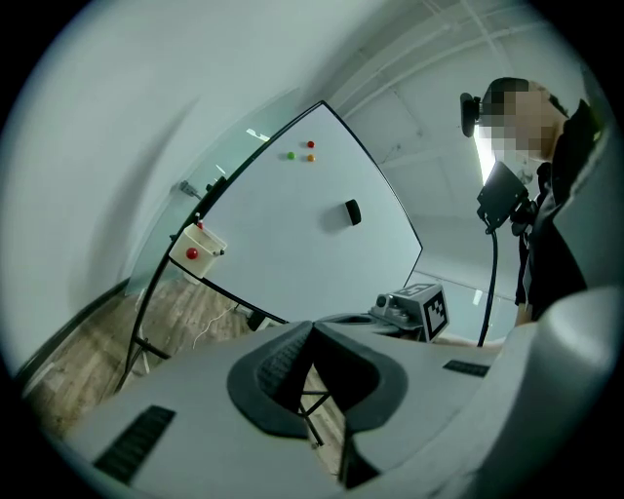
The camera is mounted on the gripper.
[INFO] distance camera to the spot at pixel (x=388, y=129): 1623 mm
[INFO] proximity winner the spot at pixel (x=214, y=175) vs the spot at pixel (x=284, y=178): The spot at pixel (x=284, y=178)
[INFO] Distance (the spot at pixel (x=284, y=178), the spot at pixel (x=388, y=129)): 2249 mm
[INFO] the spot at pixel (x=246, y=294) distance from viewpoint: 480 mm
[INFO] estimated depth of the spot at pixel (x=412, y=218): 2719 mm
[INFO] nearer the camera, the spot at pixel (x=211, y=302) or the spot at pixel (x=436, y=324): The spot at pixel (x=436, y=324)
